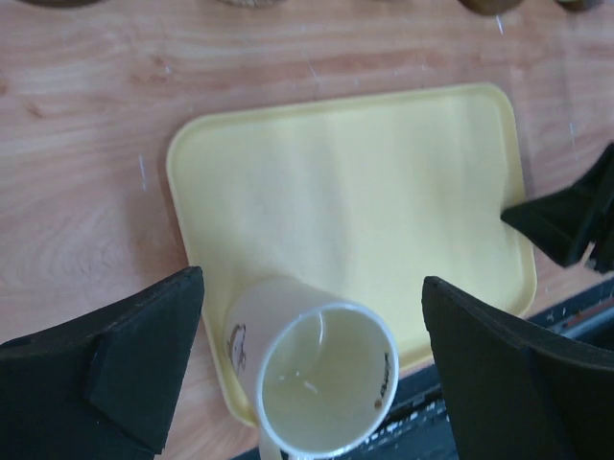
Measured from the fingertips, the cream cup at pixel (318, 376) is 13.6 cm away.
